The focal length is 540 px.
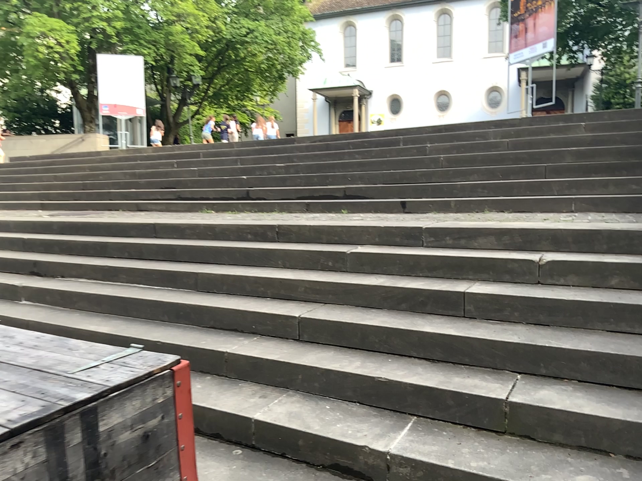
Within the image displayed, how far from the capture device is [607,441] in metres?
2.01

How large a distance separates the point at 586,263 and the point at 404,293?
98 centimetres

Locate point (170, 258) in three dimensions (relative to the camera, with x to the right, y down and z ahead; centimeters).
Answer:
(-116, 14, 427)

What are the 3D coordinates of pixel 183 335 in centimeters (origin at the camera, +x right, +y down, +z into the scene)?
(-78, 56, 317)

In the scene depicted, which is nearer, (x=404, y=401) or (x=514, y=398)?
(x=514, y=398)

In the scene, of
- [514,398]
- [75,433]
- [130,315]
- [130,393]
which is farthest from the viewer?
[130,315]

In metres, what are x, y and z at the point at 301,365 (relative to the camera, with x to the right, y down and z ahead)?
(-0.07, 0.63, 2.67)

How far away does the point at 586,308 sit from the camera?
2.55m

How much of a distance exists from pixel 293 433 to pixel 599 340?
139 centimetres

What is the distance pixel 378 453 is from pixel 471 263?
1447 millimetres

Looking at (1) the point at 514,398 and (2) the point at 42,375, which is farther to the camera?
(1) the point at 514,398

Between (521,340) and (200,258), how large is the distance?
252 centimetres

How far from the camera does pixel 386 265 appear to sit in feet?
11.1

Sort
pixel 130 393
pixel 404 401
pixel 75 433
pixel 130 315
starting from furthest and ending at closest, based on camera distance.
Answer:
pixel 130 315, pixel 404 401, pixel 130 393, pixel 75 433

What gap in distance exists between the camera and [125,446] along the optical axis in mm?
1411

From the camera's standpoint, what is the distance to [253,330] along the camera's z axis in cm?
313

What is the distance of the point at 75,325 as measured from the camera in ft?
12.1

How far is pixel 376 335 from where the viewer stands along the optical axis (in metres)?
2.81

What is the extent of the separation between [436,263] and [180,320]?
5.35ft

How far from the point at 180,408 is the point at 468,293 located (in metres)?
1.82

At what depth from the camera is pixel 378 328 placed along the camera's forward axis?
285cm

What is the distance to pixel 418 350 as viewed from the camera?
263 cm

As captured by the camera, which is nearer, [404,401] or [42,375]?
[42,375]
